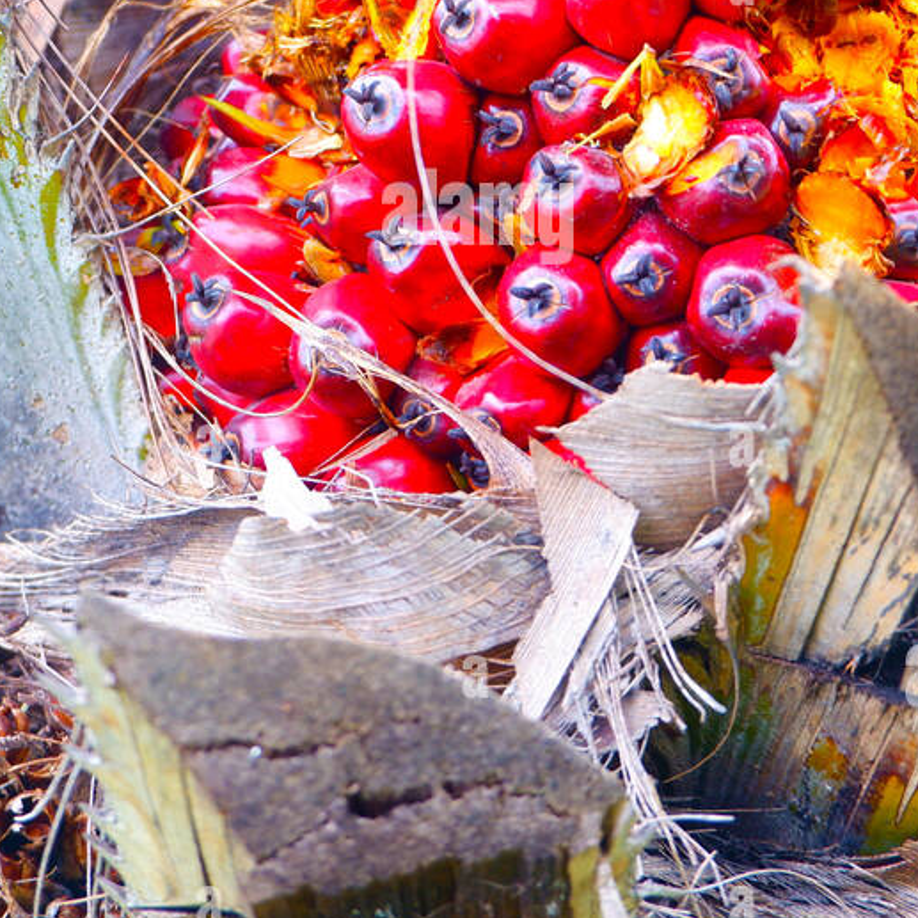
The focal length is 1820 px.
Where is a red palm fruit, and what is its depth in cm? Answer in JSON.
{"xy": [293, 432], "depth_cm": 54.5}
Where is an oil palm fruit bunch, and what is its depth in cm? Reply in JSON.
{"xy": [679, 112], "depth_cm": 51.5}
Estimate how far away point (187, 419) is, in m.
0.590
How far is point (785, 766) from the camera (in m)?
0.491
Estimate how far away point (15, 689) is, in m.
0.536
